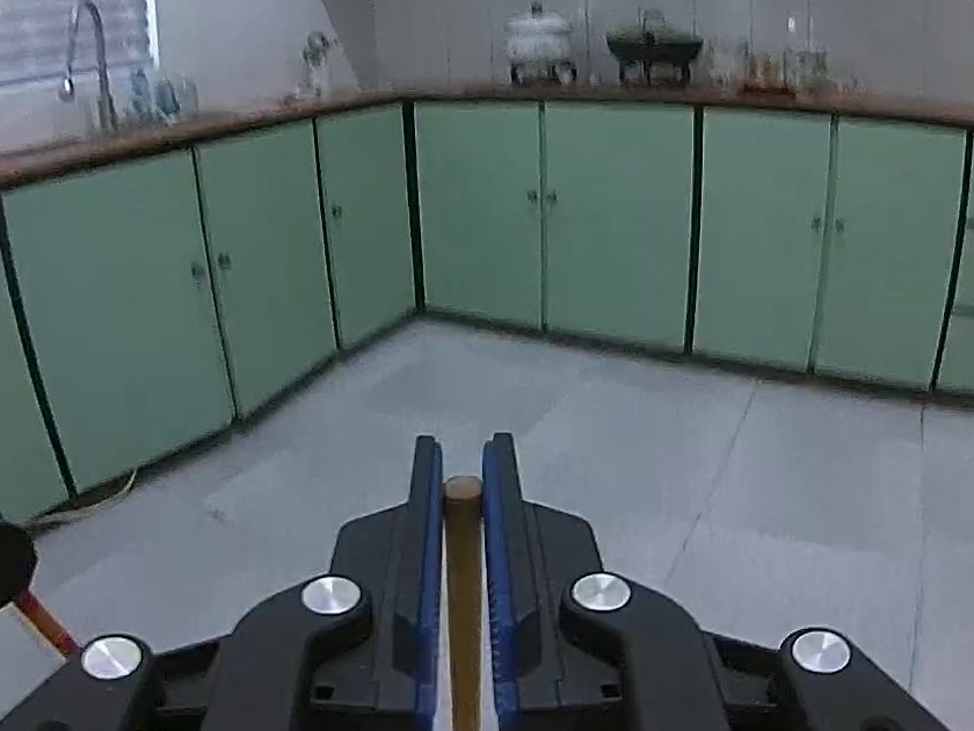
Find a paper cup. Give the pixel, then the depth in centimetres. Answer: No paper cup in this image
The green cabinets at (578, 226) — real length? Answer: ~69 cm
